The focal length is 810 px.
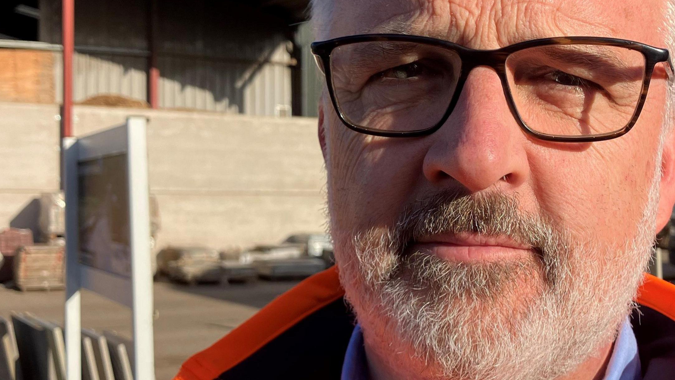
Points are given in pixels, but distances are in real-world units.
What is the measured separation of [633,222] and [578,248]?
145mm

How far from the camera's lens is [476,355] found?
1.22 meters

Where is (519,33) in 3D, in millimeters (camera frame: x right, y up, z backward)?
(287, 246, -1242)

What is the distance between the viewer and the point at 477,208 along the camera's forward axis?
3.89ft

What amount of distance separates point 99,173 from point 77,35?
1734 centimetres

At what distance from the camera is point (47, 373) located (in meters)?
4.74

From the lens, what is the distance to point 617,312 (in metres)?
1.31

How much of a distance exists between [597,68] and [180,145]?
1732cm

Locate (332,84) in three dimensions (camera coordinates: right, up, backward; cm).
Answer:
(-1, 18, -139)

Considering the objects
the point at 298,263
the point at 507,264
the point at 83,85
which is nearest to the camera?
the point at 507,264

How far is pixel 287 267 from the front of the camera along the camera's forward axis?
16.6 m

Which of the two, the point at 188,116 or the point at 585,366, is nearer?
the point at 585,366

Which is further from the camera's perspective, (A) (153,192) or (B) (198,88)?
(B) (198,88)

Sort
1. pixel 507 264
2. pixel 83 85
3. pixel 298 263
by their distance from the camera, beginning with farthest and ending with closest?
1. pixel 83 85
2. pixel 298 263
3. pixel 507 264

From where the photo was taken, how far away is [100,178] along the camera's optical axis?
4.46m

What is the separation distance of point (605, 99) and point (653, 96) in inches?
4.2

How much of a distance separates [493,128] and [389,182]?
0.19 m

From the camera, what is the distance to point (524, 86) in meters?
1.25

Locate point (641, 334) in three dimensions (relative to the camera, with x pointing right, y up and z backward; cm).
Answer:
(61, -29, -157)

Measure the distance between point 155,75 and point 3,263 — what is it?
23.1ft

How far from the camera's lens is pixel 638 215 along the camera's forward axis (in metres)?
1.31

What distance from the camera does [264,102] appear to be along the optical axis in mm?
22957

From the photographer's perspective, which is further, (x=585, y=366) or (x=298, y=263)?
(x=298, y=263)
